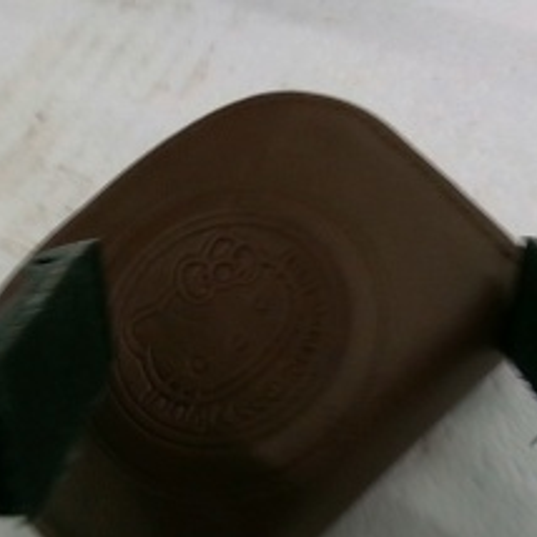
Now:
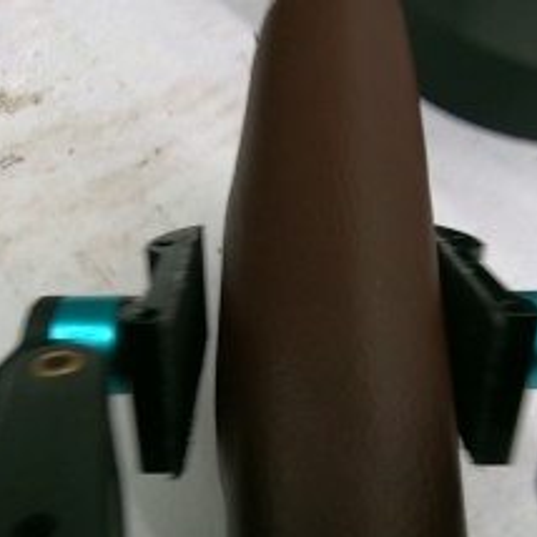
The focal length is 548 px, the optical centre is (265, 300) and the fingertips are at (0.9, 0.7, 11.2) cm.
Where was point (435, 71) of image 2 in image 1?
out of view
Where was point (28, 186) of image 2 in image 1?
out of view
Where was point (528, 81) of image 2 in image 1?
out of view
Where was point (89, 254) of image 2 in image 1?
[10, 239]
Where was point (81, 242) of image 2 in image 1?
out of view
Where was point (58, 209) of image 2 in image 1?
out of view
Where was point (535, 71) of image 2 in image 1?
out of view
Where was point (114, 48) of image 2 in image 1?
out of view
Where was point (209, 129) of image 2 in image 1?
[81, 72]
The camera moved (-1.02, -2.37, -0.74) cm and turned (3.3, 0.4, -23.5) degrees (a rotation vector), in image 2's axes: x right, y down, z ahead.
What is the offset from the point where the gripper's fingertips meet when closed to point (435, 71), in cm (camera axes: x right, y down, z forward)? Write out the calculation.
In image 1: out of view, so can't triangulate
Depth by eye ≈ 19.7 cm
Right of the camera = (x − centre x) × depth / focal length = (435 − 265) × 19.7 / 548 = 6.1 cm
Down from the camera = (y − centre y) × depth / focal length = (71 − 300) × 19.7 / 548 = -8.2 cm
Offset = (right, down, depth) − fingertips = (6.1, -8.2, 19.7) − (0.9, 0.7, 11.2) = (5.2, -8.9, 8.5) cm
Between the fingers? no
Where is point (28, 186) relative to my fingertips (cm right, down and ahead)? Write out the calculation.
In image 1: out of view, so can't triangulate
Depth by eye ≈ 18.4 cm
Right of the camera = (x − centre x) × depth / focal length = (28 − 265) × 18.4 / 548 = -8.0 cm
Down from the camera = (y − centre y) × depth / focal length = (186 − 300) × 18.4 / 548 = -3.8 cm
Offset = (right, down, depth) − fingertips = (-8.0, -3.8, 18.4) − (0.9, 0.7, 11.2) = (-8.9, -4.5, 7.2) cm
Between the fingers? no
